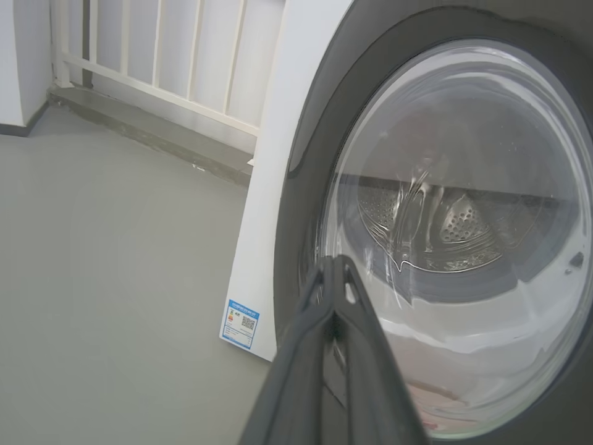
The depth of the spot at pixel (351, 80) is 368 mm.
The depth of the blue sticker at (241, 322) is 625 mm.
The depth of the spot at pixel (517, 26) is 282 mm.
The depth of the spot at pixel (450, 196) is 440 mm.
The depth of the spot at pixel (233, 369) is 636 mm.
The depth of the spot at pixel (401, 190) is 458 mm.
